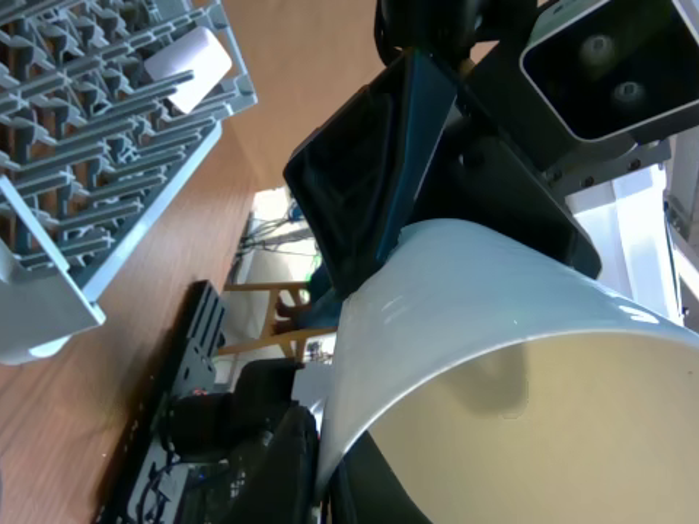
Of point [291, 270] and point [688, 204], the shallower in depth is point [291, 270].
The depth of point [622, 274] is 29.2 centimeters.
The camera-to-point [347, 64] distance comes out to 76.4 centimeters.
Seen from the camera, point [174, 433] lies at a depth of 44.9 centimeters.
